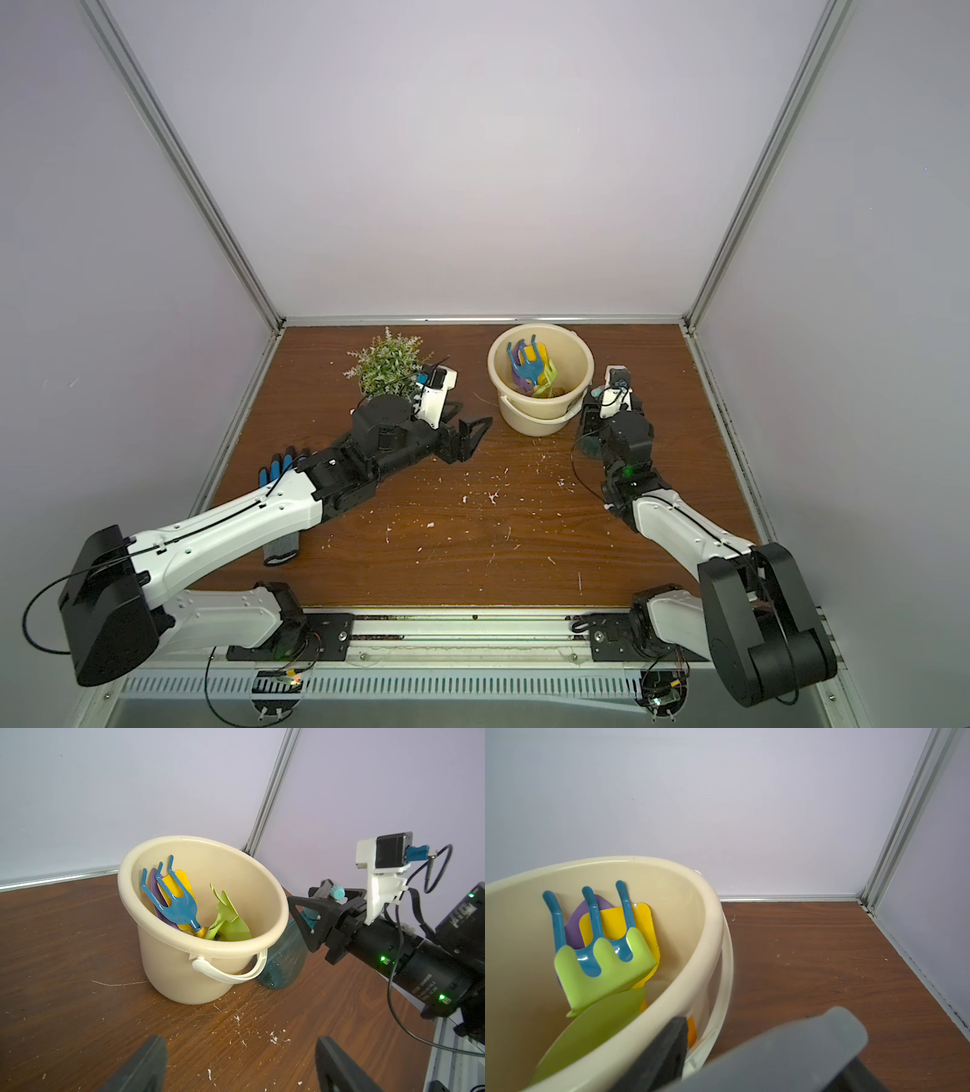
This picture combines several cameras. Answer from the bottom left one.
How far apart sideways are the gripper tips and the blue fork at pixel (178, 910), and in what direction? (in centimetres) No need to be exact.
9 centimeters left.
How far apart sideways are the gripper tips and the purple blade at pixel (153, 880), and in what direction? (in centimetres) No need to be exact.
11 centimeters left.
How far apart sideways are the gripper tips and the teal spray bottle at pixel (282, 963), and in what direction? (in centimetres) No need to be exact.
8 centimeters right.
